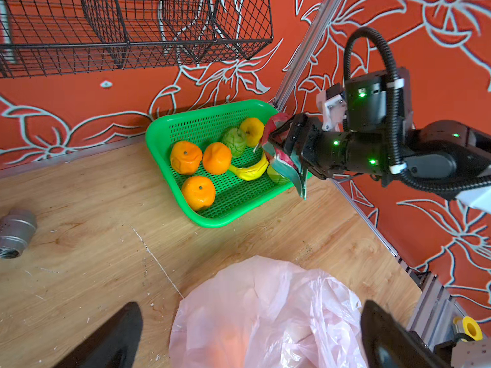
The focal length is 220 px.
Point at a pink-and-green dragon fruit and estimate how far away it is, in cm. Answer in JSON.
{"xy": [278, 159], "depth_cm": 41.0}
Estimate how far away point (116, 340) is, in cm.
7.8
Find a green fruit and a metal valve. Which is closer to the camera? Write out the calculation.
Green fruit: at (235, 140), depth ≈ 57.2 cm
Metal valve: at (13, 231), depth ≈ 34.0 cm
Depths: 34.0 < 57.2
Closer: metal valve
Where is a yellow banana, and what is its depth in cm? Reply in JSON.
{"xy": [250, 170], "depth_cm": 58.1}
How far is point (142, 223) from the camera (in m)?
0.459
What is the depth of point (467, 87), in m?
0.488
